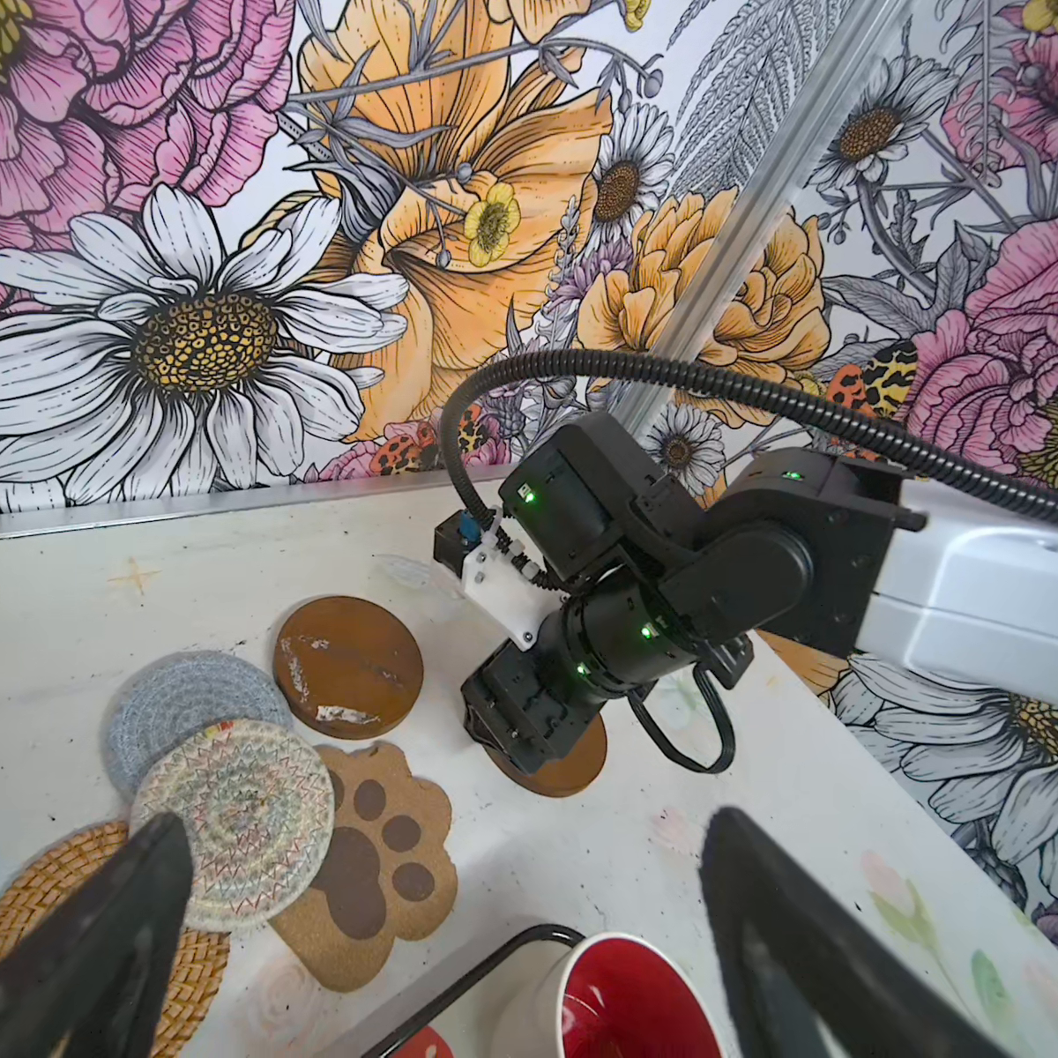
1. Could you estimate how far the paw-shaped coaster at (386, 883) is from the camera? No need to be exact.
Looks like 34 centimetres.
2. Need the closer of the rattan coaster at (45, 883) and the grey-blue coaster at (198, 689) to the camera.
That's the rattan coaster.
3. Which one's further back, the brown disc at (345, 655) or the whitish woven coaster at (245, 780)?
The brown disc is further away.
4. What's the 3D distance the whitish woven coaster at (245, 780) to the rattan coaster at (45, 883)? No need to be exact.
Best guess: 10 centimetres.
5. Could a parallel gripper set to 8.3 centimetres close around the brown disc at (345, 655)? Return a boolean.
False
